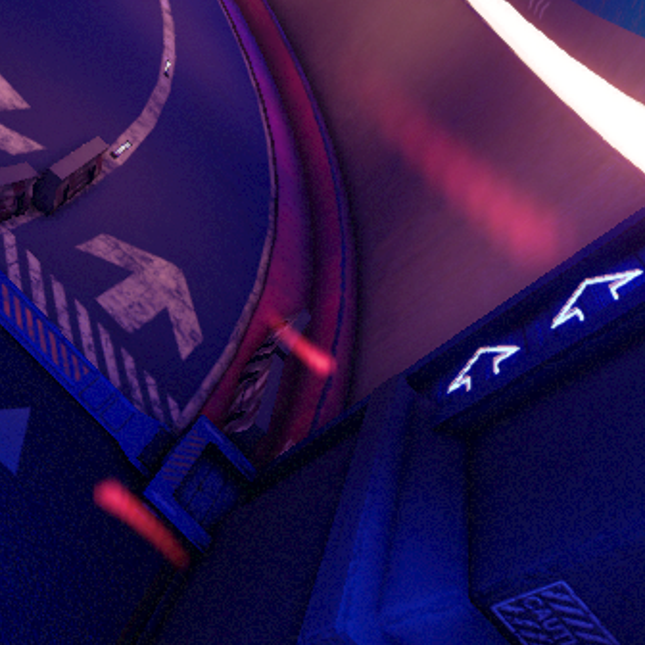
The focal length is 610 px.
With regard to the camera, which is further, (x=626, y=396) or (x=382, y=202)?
(x=382, y=202)

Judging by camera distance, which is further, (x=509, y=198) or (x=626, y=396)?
(x=509, y=198)

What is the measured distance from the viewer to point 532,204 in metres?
13.9

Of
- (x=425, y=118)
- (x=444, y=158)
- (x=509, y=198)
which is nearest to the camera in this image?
(x=509, y=198)

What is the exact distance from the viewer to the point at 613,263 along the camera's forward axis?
27.1 ft

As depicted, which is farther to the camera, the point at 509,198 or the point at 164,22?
the point at 164,22

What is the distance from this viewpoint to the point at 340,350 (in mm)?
14579

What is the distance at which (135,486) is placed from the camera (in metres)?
8.98

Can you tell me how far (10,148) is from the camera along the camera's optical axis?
1201 centimetres

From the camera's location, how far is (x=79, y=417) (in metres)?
8.99

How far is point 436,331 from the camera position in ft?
41.5

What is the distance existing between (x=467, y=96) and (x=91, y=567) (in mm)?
18443

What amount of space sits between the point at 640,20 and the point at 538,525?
13.0 meters

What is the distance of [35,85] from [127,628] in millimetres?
12378

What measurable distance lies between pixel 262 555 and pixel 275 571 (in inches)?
26.0

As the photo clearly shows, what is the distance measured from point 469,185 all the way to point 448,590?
13.9 metres

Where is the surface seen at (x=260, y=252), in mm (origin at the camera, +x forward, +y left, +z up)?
(18221, 1902, 1914)

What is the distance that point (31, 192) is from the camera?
35.7 ft

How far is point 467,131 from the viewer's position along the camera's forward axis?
19.7 m

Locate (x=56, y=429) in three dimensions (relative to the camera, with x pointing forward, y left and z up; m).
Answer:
(8.50, 3.94, -1.57)

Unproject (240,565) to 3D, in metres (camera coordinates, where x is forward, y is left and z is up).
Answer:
(7.25, 1.02, -3.04)

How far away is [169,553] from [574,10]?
1677 cm

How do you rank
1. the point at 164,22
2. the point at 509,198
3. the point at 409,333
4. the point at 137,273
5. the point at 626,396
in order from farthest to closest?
the point at 164,22
the point at 509,198
the point at 409,333
the point at 137,273
the point at 626,396
